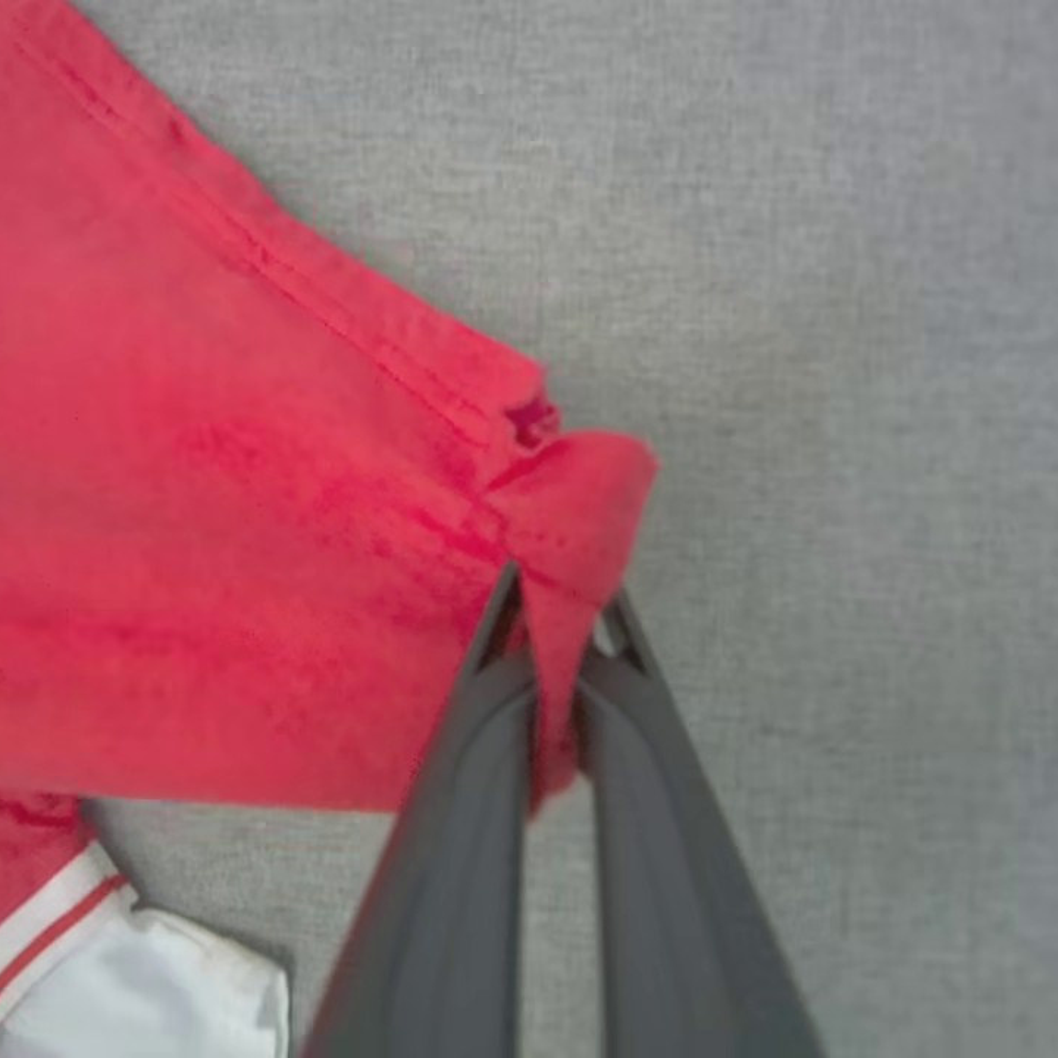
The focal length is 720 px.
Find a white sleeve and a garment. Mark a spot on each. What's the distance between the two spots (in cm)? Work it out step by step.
White sleeve: pixel (159, 994), depth ≈ 17.0 cm
Garment: pixel (81, 482), depth ≈ 17.8 cm
Gap in the image plane ≈ 12.7 cm
Depth gap = 17.8 − 17.0 = 0.8 cm
Distance = √(gap in the image plane² + depth gap²) = √(12.7² + 0.8²) = 12.7 cm
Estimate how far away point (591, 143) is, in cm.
17.7
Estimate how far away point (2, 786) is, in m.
0.180
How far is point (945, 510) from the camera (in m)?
0.168
